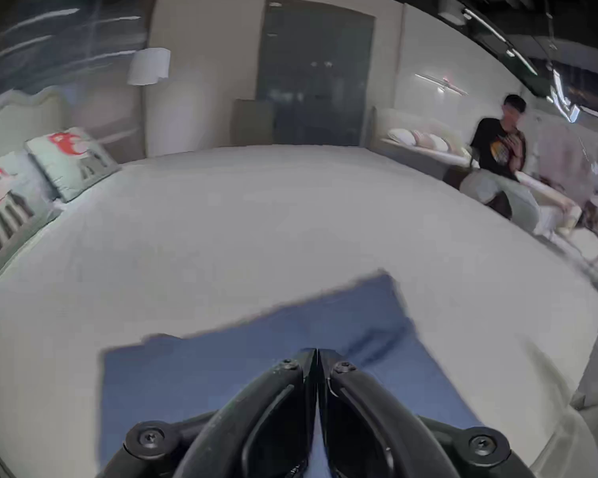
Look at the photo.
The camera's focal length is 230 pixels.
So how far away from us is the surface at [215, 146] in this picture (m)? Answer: 2.504
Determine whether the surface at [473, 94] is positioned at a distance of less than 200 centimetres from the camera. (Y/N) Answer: N
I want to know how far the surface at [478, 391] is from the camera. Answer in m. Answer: 0.120
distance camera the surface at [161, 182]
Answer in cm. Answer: 61.5
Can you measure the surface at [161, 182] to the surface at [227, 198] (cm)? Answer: 32.4
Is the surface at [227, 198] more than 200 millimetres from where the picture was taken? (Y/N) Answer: Y
